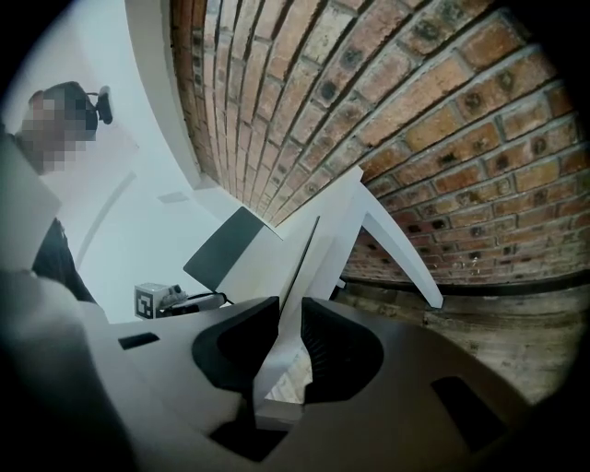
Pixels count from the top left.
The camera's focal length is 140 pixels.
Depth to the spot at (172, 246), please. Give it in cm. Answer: Looks like 87.8 cm.
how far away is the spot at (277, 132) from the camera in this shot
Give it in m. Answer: 0.338 m.
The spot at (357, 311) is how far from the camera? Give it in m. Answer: 0.072 m or so.
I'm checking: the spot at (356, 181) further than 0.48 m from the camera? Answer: no
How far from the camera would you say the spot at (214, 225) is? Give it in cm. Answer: It's 100.8 cm away.
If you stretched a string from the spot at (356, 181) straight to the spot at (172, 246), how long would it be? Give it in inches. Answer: roughly 49.0 in
